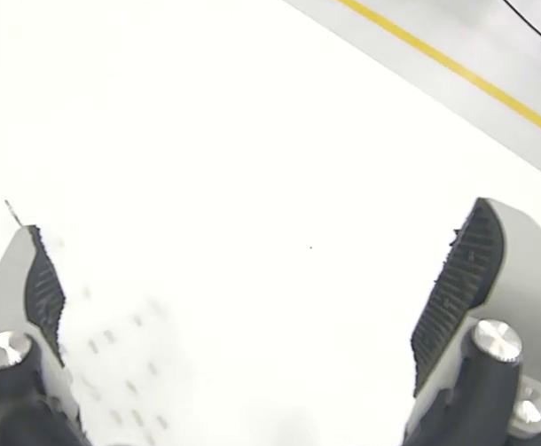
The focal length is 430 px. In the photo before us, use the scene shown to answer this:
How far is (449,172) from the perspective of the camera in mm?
376

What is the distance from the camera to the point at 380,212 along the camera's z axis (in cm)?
33.1

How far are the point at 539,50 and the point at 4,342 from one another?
288.3cm

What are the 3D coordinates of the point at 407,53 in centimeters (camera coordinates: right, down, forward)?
(63.4, -77.9, 195.0)

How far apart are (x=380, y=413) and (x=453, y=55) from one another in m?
2.185

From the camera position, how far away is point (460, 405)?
0.070 metres

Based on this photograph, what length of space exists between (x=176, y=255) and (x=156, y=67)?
183 mm

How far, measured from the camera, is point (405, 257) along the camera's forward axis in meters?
0.315

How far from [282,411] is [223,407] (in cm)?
3.3

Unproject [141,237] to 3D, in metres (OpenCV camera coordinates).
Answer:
(-0.080, 0.008, 0.265)

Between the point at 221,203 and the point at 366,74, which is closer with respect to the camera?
the point at 221,203

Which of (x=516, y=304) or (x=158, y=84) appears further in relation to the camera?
(x=158, y=84)

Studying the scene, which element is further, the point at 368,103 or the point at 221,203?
the point at 368,103

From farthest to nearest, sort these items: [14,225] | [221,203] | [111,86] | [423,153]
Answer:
[423,153] > [111,86] > [221,203] > [14,225]

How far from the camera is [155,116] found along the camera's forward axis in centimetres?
32.1

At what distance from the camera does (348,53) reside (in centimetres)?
44.0

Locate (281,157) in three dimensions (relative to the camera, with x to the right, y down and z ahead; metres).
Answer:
(0.011, -0.053, 0.334)

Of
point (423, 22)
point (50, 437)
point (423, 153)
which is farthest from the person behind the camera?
point (423, 22)

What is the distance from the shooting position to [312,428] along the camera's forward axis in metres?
0.235

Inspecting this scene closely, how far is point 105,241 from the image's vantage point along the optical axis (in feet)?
0.841

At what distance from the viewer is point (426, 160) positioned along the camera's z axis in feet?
1.234

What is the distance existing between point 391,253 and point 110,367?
203 millimetres

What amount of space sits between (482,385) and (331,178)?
273 mm
